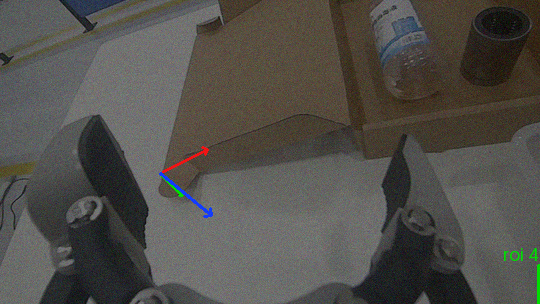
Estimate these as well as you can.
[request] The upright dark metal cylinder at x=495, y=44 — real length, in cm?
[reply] 8.3 cm
